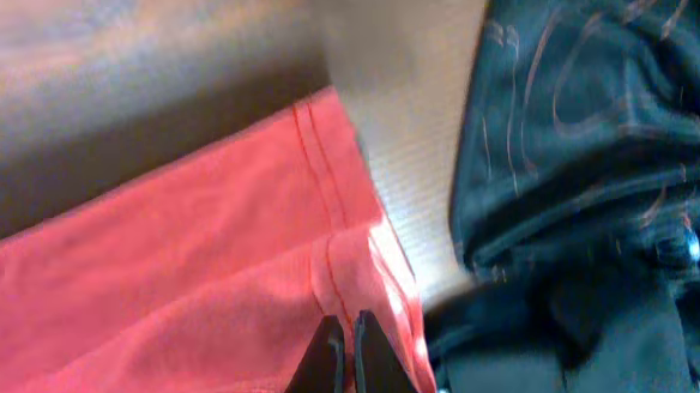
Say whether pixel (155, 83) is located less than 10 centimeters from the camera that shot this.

No.

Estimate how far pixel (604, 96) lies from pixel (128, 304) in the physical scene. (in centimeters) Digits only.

24.1

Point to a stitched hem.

(326, 180)

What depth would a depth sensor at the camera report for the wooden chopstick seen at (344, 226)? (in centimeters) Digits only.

Not in the image.

